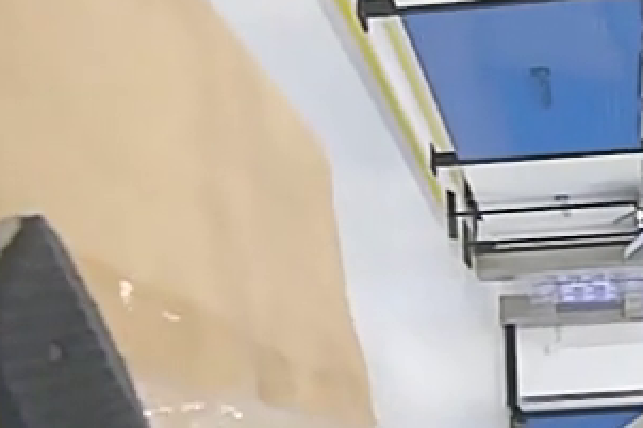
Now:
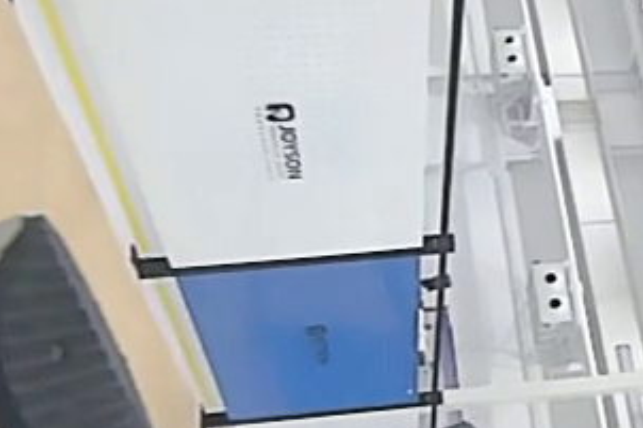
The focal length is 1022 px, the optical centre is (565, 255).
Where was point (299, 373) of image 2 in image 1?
[523, 115]
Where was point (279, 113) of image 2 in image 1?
out of view
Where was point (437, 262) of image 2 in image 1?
out of view
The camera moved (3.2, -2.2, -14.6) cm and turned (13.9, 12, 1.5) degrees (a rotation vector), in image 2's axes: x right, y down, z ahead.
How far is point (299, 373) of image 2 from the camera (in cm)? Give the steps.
In image 1: (523, 115)
Lens distortion: small
Corrected for the turn = (523, 115) rotated by (-13.9, -12, -1.5) degrees = (302, 369)
Parallax in y = 369 - 373 = -4 px, too small to triangulate
Depth by eye: about 439.6 cm
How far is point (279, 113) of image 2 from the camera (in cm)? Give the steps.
In image 1: out of view, so can't triangulate
Depth by eye: about 309.0 cm
